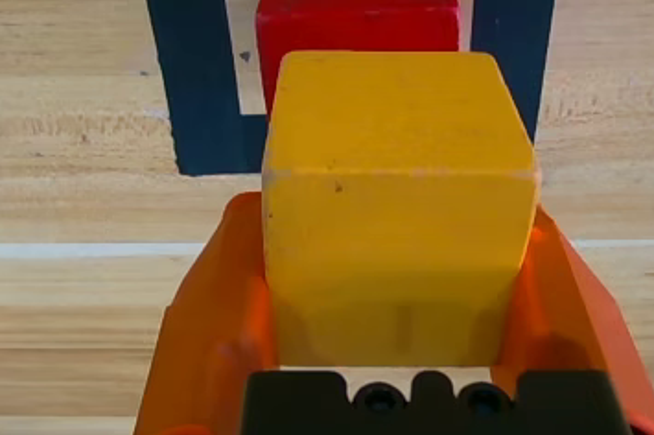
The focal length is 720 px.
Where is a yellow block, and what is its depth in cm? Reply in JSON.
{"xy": [400, 172], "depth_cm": 10.1}
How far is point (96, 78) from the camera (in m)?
0.195
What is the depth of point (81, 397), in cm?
27.8
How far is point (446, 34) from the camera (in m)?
0.141
